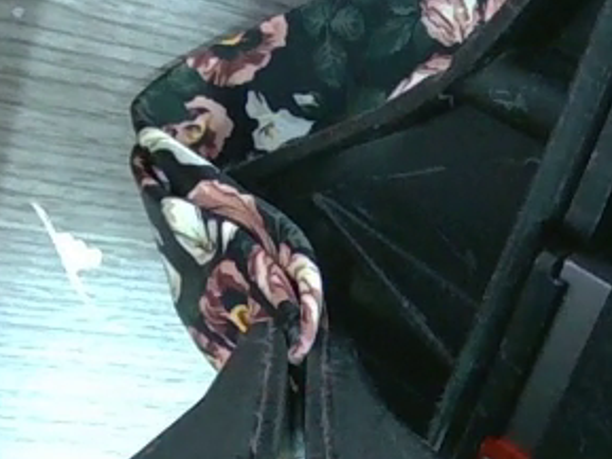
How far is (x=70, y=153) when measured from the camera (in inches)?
7.69

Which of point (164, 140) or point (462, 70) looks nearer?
point (462, 70)

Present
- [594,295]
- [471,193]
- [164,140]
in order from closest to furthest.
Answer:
[594,295]
[471,193]
[164,140]

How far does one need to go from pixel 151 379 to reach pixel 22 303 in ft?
0.118

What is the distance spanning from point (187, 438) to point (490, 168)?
64mm

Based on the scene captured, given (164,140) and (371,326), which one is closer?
(371,326)

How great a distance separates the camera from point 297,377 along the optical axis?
124 millimetres

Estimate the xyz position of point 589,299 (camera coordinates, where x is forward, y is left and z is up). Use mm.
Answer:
(111, -34, -9)

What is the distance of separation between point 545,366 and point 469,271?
26 mm

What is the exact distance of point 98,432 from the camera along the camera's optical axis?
0.718ft

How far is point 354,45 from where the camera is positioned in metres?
0.194

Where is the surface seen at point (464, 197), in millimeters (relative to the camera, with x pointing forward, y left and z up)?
(140, -24, 5)

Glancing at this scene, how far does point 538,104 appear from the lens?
121 millimetres

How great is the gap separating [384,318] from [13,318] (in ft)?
0.311

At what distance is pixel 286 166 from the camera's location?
0.543 ft

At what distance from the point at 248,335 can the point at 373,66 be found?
0.079 meters

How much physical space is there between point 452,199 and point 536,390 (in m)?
0.035

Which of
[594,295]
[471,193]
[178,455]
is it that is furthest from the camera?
[471,193]

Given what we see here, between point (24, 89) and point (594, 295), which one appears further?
point (24, 89)

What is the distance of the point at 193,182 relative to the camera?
0.172 metres

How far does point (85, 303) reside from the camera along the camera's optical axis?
0.208 m

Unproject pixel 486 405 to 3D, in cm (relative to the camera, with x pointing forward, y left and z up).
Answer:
(12.5, -2.5, -2.4)

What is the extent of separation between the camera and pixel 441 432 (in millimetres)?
130
